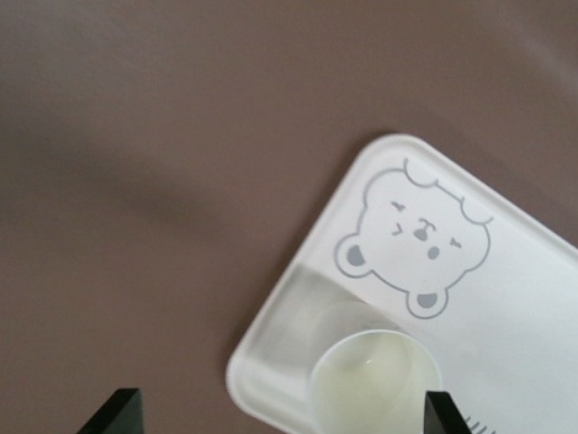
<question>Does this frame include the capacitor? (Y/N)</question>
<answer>N</answer>
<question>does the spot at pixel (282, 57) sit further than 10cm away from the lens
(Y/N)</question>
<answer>Y</answer>
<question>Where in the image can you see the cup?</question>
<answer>(375, 388)</answer>
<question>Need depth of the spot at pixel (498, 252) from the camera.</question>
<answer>34.0cm</answer>
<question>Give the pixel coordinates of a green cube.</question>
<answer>green cube not found</answer>
